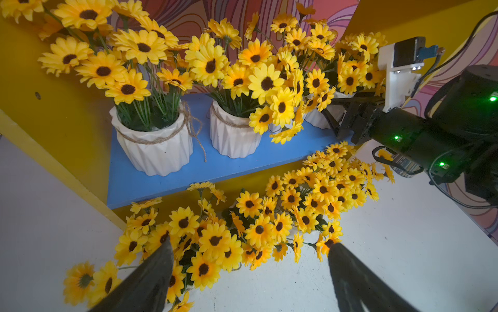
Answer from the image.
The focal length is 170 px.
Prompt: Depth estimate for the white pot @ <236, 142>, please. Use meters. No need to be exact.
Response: Its depth is about 0.26 m.

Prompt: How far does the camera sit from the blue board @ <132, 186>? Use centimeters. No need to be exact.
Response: Around 24 cm.

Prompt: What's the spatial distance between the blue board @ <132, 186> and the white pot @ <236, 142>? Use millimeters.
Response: About 153 mm apart.

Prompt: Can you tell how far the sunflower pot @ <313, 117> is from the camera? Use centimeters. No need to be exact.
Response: Estimated at 38 cm.

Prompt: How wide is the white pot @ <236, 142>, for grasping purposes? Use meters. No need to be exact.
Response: It's about 0.08 m across.

